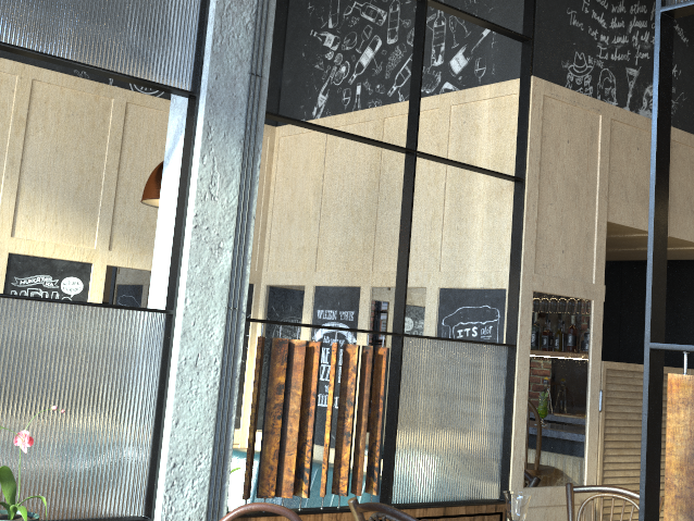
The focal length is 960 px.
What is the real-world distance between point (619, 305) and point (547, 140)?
323cm

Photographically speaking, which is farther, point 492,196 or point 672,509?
point 492,196

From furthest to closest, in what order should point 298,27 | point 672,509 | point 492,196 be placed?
point 298,27, point 492,196, point 672,509

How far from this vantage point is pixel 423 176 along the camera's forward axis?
4.36 metres

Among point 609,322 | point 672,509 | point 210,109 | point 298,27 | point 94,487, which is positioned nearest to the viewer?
point 672,509

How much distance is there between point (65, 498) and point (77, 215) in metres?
2.11

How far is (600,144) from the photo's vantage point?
423cm

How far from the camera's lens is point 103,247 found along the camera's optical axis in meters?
4.59

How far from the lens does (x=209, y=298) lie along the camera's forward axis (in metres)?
2.88

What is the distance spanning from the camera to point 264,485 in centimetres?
307

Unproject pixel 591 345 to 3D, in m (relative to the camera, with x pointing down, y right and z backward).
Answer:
(0.36, 1.04, -4.16)

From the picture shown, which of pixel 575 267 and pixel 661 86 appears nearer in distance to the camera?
pixel 661 86

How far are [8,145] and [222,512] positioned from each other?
7.26 ft

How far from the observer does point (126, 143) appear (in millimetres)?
4683

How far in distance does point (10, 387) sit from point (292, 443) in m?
0.96

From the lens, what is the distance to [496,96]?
4.08 metres

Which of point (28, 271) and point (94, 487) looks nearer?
point (94, 487)

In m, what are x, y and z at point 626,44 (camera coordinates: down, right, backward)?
(-1.00, 1.28, -4.41)

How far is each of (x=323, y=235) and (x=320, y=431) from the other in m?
0.96

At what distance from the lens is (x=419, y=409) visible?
3.54 metres

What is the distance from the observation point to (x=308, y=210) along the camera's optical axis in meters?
4.98

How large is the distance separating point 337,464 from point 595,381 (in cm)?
141

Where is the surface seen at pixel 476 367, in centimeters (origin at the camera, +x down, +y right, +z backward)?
(41, 50, -375)
